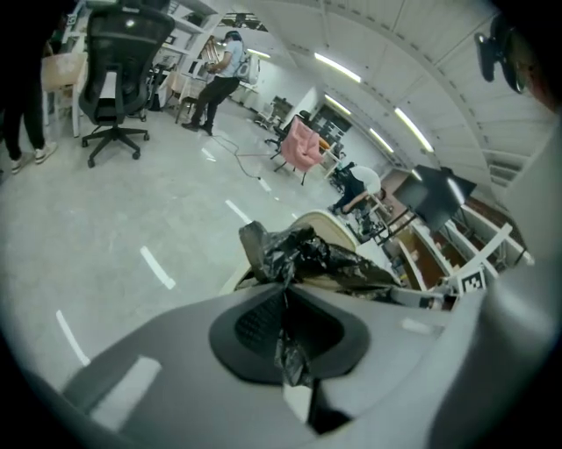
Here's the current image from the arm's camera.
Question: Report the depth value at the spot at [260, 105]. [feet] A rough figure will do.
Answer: roughly 14 feet

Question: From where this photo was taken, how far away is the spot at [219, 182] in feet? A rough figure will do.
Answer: roughly 4 feet

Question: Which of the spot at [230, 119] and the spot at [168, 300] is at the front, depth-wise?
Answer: the spot at [168, 300]

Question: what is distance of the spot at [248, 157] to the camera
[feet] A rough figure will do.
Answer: roughly 6 feet

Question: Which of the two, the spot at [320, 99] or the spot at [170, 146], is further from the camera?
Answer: the spot at [320, 99]

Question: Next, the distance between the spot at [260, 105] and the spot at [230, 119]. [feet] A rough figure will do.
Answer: roughly 8 feet

